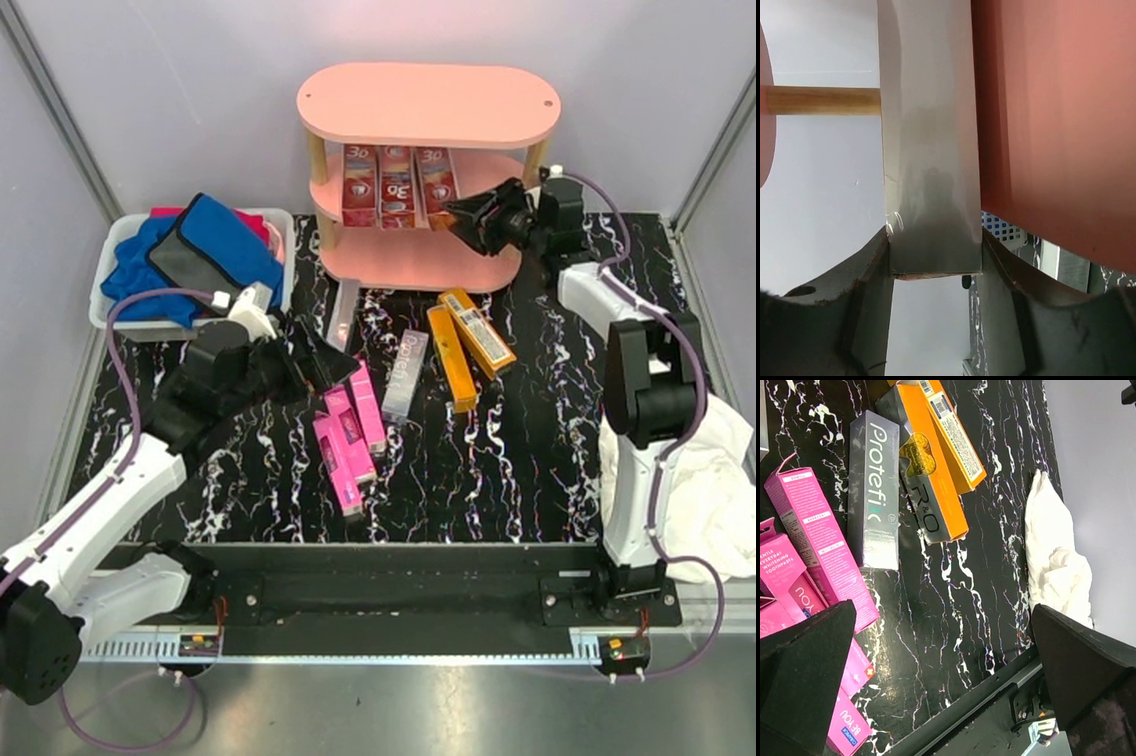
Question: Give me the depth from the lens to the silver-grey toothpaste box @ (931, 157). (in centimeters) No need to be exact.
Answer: I'd say 12 centimeters.

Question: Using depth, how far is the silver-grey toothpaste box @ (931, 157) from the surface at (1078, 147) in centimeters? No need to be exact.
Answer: Approximately 6 centimeters.

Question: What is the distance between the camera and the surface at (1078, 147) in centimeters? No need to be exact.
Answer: 9 centimeters or so.

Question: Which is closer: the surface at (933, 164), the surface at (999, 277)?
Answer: The surface at (999, 277) is closest.

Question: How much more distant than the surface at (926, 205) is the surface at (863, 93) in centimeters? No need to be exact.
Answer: The gap is 20 centimeters.

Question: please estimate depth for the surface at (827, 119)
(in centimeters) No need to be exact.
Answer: Approximately 76 centimeters.

